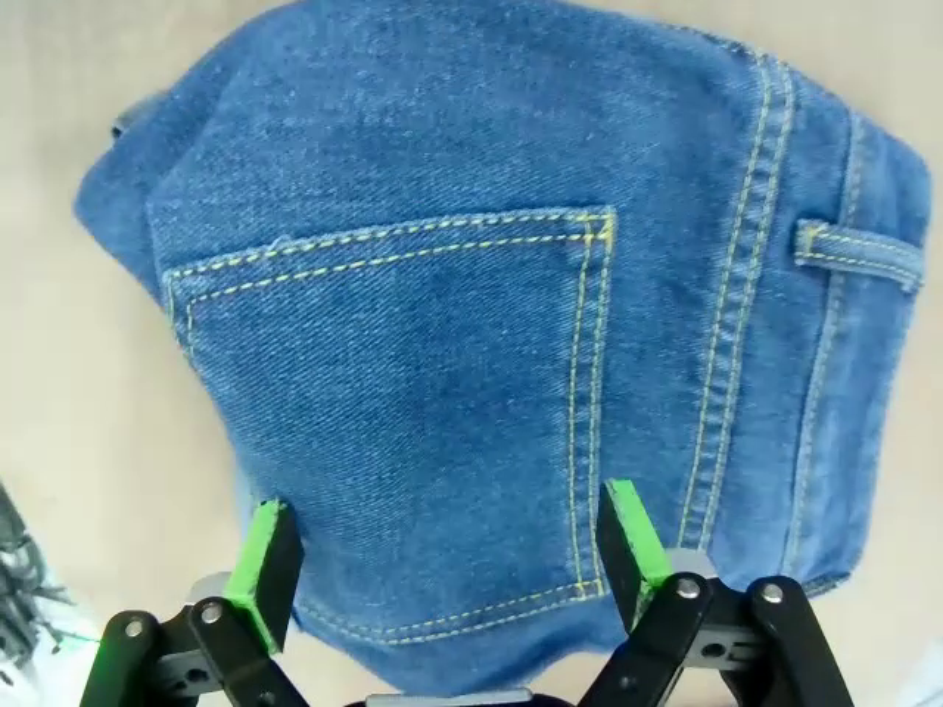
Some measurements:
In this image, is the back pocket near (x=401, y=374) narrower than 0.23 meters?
yes
